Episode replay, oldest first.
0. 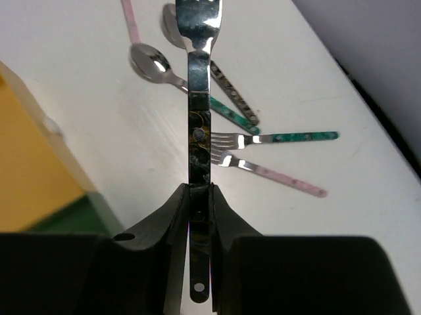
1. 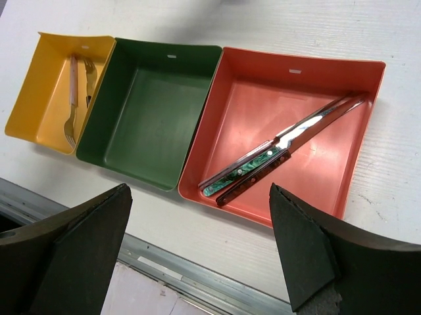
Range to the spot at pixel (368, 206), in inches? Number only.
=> 11.6
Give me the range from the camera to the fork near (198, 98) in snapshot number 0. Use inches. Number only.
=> 4.8
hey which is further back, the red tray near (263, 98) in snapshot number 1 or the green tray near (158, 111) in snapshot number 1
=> green tray
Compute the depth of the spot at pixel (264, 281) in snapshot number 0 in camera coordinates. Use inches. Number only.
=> 1.2
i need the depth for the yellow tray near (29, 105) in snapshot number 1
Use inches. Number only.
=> 18.9
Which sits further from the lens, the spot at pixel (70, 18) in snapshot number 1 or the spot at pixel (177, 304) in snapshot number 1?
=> spot at pixel (70, 18) in snapshot number 1
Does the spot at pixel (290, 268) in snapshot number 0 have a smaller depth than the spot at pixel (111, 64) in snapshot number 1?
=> yes
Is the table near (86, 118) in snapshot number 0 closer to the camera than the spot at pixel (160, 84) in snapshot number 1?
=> yes
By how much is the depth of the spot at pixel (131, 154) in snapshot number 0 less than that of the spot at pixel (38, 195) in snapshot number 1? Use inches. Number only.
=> 5.2
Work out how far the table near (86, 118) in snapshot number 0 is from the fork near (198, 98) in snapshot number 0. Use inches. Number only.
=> 10.8
